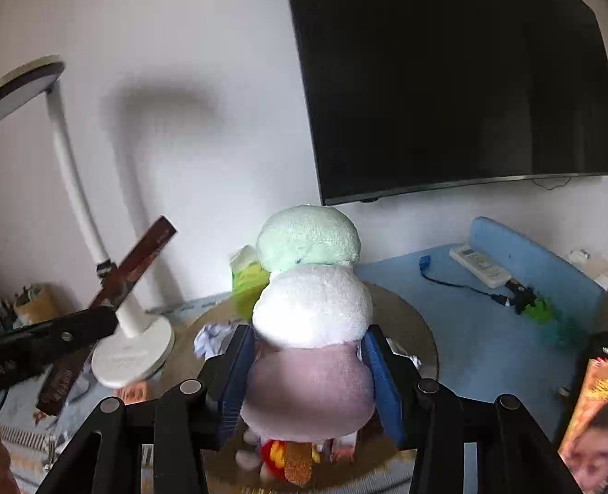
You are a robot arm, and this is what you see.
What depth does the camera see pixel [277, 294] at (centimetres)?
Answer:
Pixel [277, 294] sits about 11.6 centimetres away.
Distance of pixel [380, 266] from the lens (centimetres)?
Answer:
Depth: 49.7 centimetres.
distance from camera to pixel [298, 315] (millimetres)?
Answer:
It's roughly 109 millimetres from the lens.
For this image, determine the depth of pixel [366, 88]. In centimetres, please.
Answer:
29.5 centimetres, roughly.
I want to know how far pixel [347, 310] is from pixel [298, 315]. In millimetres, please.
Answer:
Estimated: 20 millimetres.
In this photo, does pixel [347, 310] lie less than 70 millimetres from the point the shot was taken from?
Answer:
no
